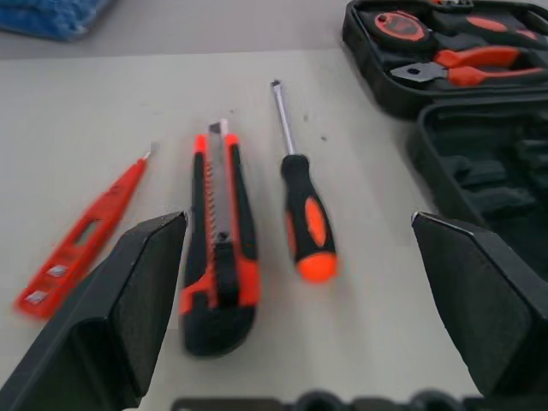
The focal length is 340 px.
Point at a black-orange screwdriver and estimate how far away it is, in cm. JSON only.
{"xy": [303, 213], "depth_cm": 20.3}
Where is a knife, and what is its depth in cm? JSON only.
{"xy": [218, 247], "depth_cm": 18.0}
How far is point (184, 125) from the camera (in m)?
0.251
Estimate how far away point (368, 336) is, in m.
0.176
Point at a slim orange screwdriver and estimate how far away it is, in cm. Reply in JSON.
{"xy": [81, 235], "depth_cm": 18.7}
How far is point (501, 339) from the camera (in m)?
0.065
